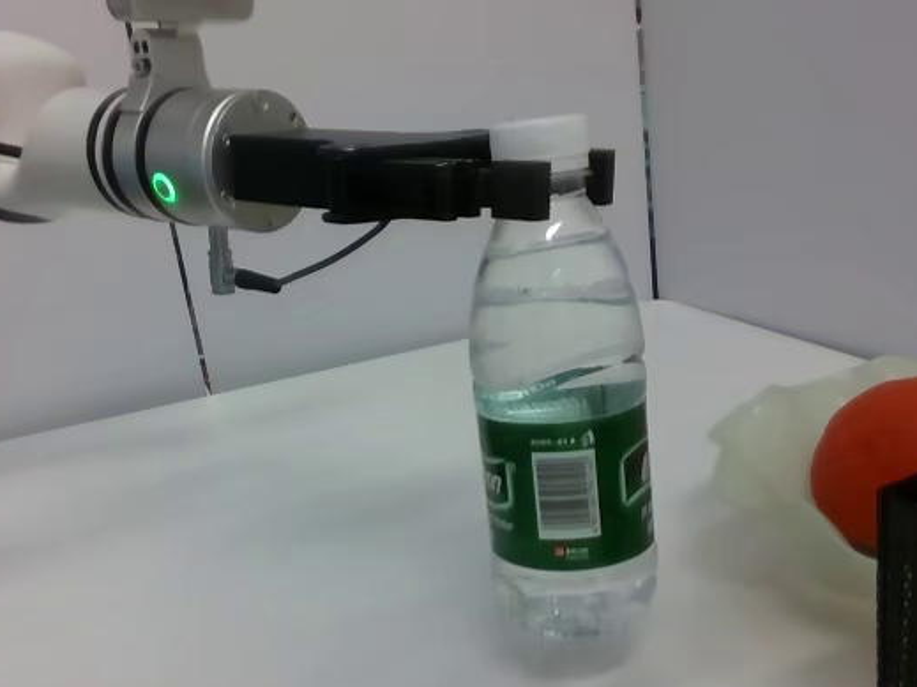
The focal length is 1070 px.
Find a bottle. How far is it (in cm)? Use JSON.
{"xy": [559, 371], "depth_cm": 36.0}
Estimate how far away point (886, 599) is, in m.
0.286
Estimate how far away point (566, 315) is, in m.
0.358
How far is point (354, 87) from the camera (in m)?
0.832
